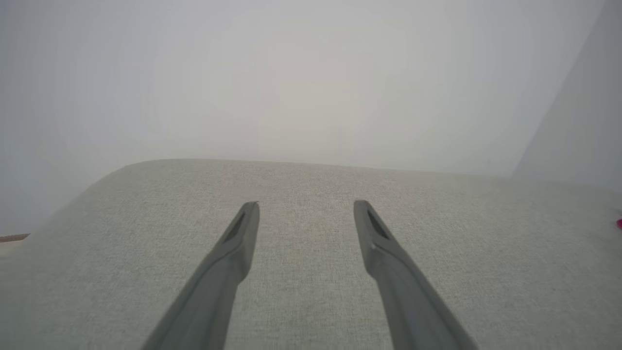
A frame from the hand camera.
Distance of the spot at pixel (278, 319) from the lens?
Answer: 7.3 inches
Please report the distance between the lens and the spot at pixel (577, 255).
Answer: 10.6 inches
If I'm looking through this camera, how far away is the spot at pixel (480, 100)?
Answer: 23.5 inches
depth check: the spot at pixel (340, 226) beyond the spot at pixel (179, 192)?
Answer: no
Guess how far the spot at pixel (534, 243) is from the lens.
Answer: 11.1 inches
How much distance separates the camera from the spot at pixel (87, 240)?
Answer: 9.9 inches
